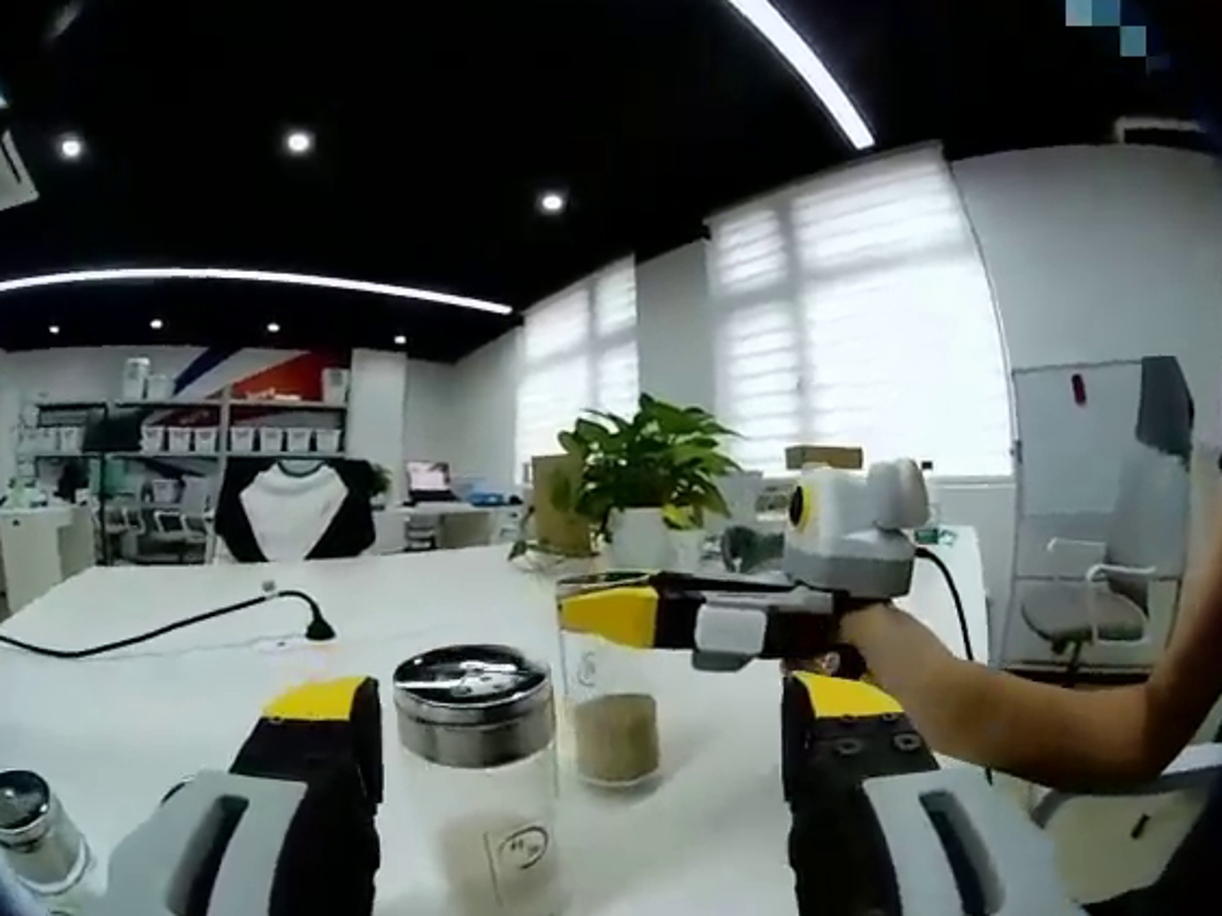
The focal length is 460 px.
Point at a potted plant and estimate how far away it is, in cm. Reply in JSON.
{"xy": [654, 463], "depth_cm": 88.0}
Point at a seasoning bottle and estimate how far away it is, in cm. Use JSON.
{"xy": [476, 719], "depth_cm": 11.5}
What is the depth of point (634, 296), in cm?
316.4
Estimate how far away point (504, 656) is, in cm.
15.2
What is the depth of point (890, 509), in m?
0.19
